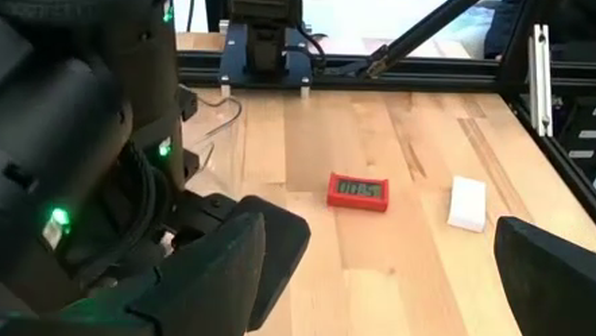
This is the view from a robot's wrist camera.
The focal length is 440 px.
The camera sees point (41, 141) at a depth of 4.1 inches.
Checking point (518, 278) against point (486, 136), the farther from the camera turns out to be point (486, 136).
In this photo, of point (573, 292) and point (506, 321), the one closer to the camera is point (573, 292).
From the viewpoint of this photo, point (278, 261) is 8.1 inches away.
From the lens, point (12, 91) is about 4.2 inches away.
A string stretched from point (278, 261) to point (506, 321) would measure 9.8 inches.
